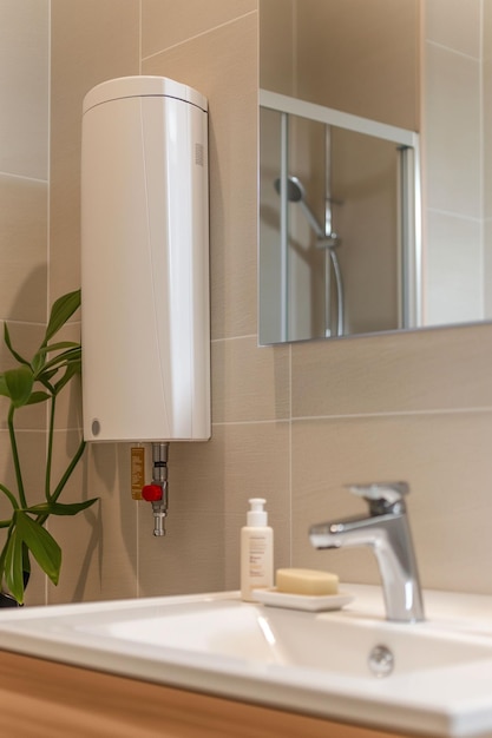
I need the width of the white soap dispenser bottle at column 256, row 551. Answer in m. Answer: 0.046
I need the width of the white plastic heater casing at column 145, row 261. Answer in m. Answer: 0.200
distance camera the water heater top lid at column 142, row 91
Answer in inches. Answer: 109.3
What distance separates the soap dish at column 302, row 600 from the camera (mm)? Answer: 2324
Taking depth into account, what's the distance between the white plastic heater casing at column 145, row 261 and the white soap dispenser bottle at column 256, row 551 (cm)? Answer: 54.8
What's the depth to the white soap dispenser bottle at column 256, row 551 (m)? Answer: 2.470
